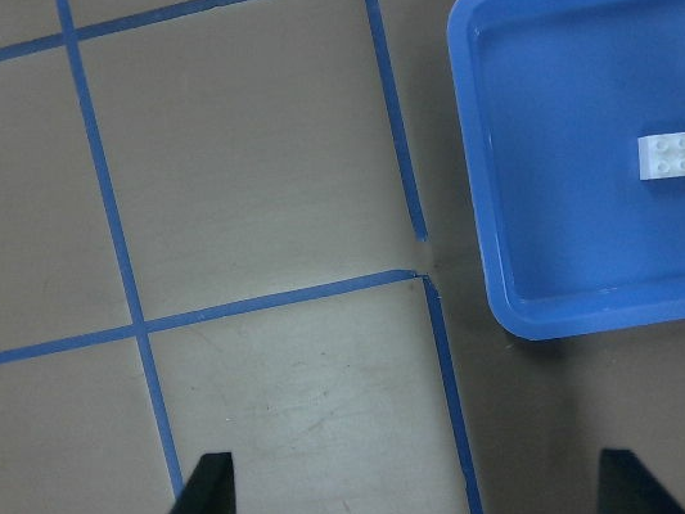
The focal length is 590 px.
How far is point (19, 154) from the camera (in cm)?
48.1
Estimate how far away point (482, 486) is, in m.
0.485
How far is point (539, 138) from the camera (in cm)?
45.9
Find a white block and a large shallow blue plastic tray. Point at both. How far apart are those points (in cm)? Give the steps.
White block: at (666, 154), depth ≈ 43.7 cm
Large shallow blue plastic tray: at (582, 58), depth ≈ 45.2 cm
Offset in the image plane ≈ 9.4 cm
Depth offset = 45.2 − 43.7 = 1.5 cm
Total distance = √(offset in the image plane² + depth offset²) = √(9.4² + 1.5²) = 9.5 cm
